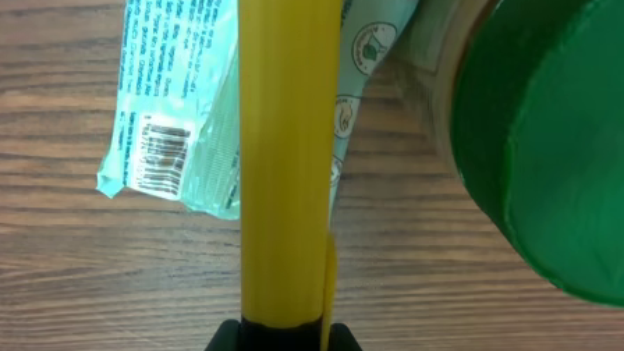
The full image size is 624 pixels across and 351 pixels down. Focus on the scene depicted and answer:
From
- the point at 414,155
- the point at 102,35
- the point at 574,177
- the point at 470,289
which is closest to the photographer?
the point at 574,177

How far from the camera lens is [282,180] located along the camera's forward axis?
0.218 ft

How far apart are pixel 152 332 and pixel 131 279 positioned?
0.098ft

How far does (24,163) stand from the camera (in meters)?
0.153

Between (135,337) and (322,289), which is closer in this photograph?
(322,289)

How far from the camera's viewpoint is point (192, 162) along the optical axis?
0.138m

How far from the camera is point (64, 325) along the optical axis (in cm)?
18.9

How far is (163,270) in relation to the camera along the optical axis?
0.584 feet

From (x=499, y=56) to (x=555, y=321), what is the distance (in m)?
0.171

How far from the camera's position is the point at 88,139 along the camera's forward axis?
0.494 feet

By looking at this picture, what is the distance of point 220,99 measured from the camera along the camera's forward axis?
127mm

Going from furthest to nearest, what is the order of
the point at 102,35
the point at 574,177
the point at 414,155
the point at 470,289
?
the point at 470,289, the point at 414,155, the point at 102,35, the point at 574,177

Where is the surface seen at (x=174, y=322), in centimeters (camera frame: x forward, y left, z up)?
(19.1, 5.9, -6.3)

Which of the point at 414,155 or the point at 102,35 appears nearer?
the point at 102,35

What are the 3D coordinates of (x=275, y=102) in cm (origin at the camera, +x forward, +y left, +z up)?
(6.3, 0.5, 1.0)

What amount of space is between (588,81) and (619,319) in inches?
7.31

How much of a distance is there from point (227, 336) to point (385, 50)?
0.073 m

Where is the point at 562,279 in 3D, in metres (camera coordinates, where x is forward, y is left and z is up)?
(0.079, -0.043, -0.018)

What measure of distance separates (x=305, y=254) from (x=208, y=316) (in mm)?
136

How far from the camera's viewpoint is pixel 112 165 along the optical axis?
0.444ft

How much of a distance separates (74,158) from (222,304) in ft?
0.270

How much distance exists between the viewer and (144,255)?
17.4cm
